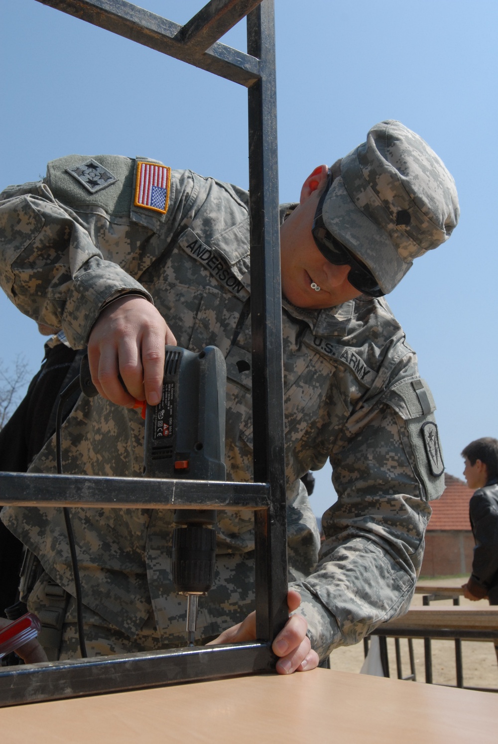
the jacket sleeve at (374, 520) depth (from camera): 123.2cm.
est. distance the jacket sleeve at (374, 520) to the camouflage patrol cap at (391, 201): 37.6cm.
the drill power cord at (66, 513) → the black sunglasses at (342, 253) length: 45.0cm.
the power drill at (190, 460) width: 7.4cm.
